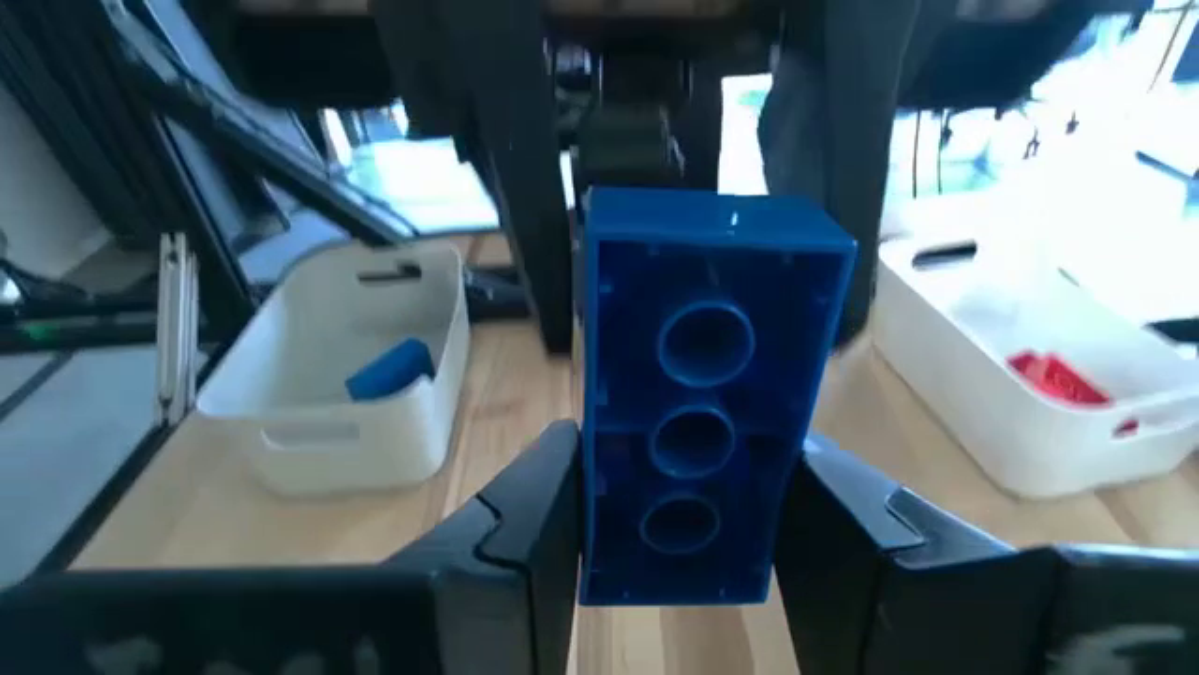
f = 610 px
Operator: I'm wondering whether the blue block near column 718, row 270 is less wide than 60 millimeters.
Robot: Yes
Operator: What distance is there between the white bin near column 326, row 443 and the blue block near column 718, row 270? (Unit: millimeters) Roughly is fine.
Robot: Approximately 351 millimeters
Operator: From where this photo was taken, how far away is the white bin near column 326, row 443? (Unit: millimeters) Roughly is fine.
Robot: Approximately 364 millimeters
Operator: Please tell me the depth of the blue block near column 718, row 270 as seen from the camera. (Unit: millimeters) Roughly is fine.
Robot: Approximately 75 millimeters
